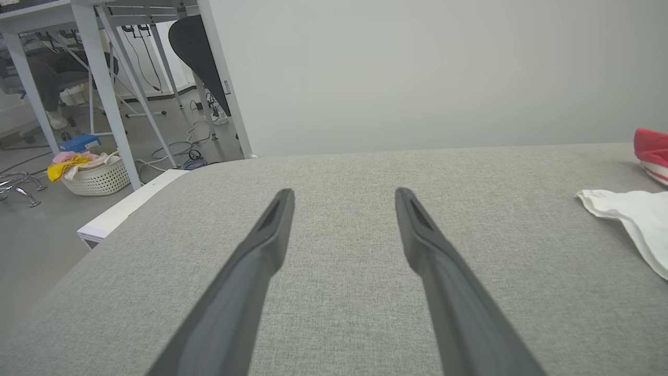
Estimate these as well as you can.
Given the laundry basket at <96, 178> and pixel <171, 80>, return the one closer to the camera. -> The laundry basket at <96, 178>
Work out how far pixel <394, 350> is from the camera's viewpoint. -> ~17.6 cm
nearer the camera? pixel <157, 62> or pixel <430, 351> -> Pixel <430, 351>
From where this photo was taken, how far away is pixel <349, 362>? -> ~17.4 cm
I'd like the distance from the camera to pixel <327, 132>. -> ~69.3 cm
